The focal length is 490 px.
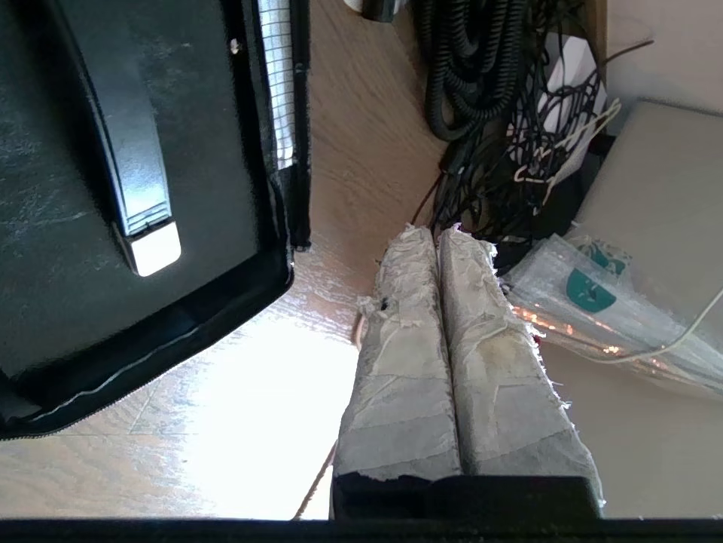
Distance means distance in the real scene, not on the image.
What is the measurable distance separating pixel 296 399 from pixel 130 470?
24.6cm

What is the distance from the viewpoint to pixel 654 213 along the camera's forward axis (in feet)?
2.962

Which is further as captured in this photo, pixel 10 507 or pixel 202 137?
pixel 10 507

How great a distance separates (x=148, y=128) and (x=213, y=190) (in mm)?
63

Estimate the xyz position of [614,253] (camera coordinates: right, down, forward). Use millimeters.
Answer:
(473, -34, 875)

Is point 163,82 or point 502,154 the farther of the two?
point 502,154

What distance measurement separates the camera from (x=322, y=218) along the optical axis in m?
0.596

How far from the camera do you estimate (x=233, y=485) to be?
0.696 meters

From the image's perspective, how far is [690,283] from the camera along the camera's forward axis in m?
0.839

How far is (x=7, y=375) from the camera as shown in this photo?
23.2 centimetres

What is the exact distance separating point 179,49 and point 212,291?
5.37 inches

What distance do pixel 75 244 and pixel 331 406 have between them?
640 mm

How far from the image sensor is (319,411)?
795mm

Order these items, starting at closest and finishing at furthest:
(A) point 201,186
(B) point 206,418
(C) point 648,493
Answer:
(A) point 201,186 → (B) point 206,418 → (C) point 648,493

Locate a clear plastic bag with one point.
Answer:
[625, 316]

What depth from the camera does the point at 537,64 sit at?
29.56 inches

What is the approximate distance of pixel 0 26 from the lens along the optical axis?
0.178 meters

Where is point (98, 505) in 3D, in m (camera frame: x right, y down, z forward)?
(-0.267, 0.239, 0.515)
